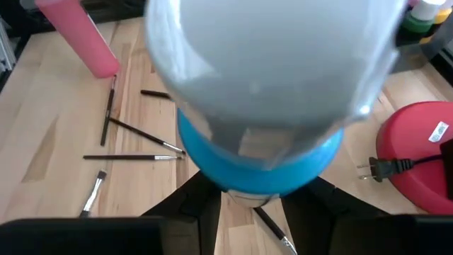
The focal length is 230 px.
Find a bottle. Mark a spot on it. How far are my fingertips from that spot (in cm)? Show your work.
Where the fingertips would meet: at (253, 166), depth ≈ 10.9 cm
Bottle: at (65, 13), depth ≈ 30.7 cm
Ahead = object depth - fingertip depth = 30.7 - 10.9 = 19.8 cm
Right of the fingertips ≈ -23.6 cm
Down from the fingertips ≈ -17.3 cm
Straight-line distance = √(ahead² + right² + down²) = √(19.8² + (-23.6)² + (-17.3)²) = 35.3 cm
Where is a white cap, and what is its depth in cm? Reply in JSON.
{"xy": [423, 15], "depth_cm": 28.6}
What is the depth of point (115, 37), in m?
0.470
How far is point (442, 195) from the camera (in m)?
0.232
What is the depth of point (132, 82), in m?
0.395
